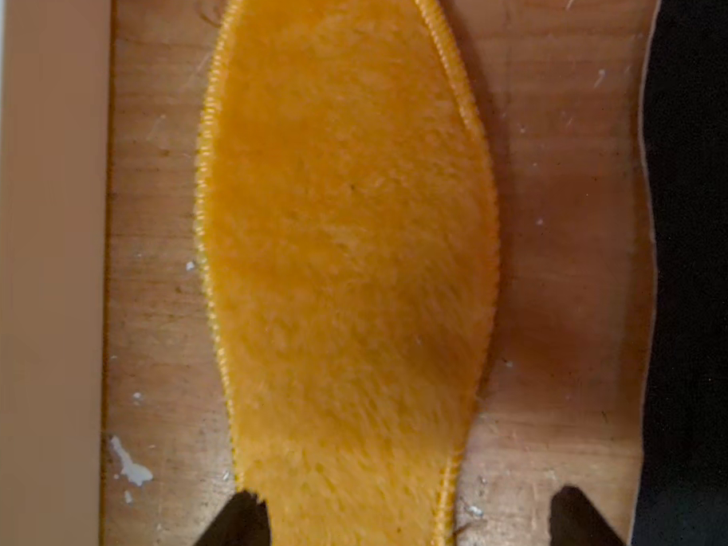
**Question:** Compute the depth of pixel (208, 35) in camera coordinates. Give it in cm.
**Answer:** 14.9

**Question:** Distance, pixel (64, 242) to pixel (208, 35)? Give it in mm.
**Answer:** 64

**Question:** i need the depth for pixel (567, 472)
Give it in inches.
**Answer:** 5.3

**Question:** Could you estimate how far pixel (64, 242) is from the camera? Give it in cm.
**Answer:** 14.6

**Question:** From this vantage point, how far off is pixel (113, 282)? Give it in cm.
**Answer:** 16.4

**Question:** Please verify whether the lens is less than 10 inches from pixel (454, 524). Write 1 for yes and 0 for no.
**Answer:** 1

